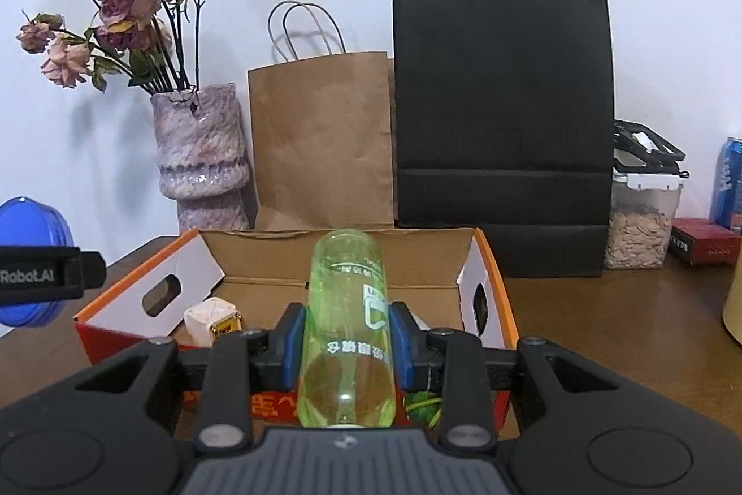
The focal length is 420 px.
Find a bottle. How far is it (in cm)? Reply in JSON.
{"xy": [347, 388], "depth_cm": 10.1}
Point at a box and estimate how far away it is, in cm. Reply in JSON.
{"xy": [445, 273], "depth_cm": 44.8}
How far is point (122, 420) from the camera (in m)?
0.054
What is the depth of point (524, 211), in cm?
44.4
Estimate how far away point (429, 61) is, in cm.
43.2
